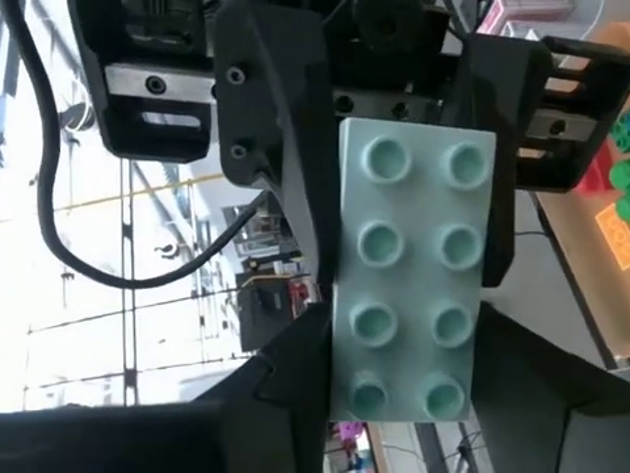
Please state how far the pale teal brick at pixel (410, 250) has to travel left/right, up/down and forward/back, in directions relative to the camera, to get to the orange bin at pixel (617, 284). Right by 264 mm, down by 44 mm and forward by 361 mm.
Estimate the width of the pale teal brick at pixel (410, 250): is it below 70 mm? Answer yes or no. Yes.
